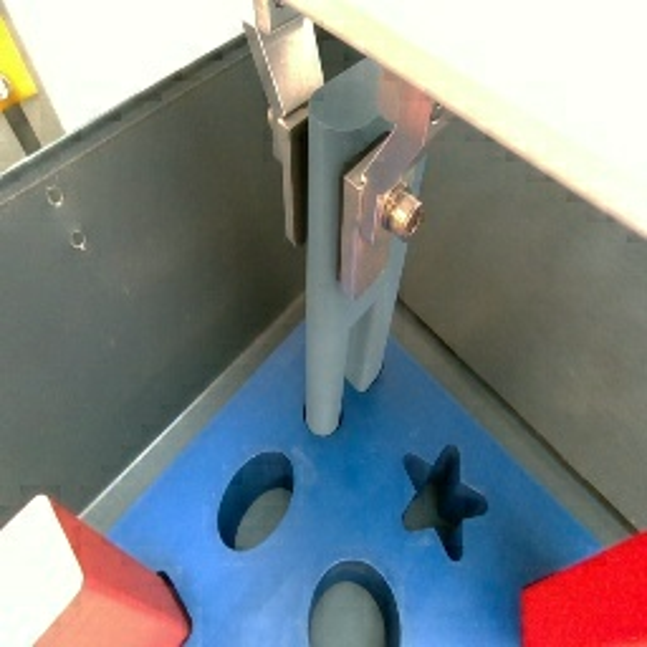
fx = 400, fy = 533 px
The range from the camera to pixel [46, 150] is 18.4 centimeters.
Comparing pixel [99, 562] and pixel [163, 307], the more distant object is pixel [163, 307].
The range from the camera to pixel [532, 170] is 26.4 centimeters.
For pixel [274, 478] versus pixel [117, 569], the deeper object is pixel [274, 478].
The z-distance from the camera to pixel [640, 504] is 23.9 centimeters.
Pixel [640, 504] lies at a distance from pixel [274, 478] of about 22.4 centimeters.
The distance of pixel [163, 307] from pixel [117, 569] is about 13.6 centimeters.
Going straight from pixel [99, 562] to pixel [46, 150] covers 14.5 centimeters.
